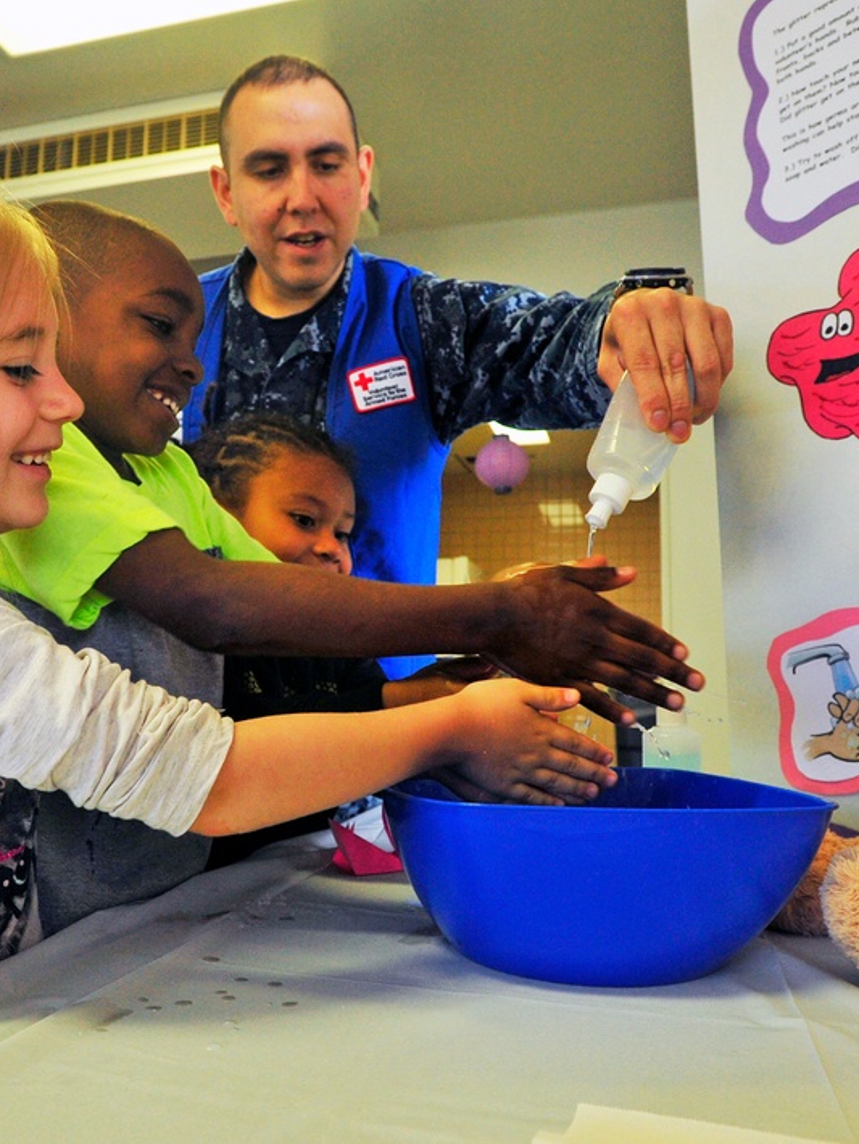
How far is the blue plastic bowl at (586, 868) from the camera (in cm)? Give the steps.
Opposite edges: (384, 809), (834, 809)
Real span ~ 24.5 cm
Span in the image = 834 - 384 = 450 px
Focal length ~ 1010 px
Distance from the camera = focal length * real span / span in the image = 1010 * 24.5 / 450 = 55.0 cm
